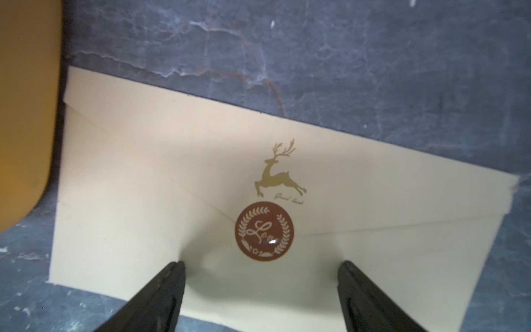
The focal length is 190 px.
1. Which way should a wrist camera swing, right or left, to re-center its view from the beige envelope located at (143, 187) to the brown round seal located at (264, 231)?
Right
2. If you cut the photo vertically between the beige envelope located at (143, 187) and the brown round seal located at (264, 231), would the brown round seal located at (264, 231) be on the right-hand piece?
Yes
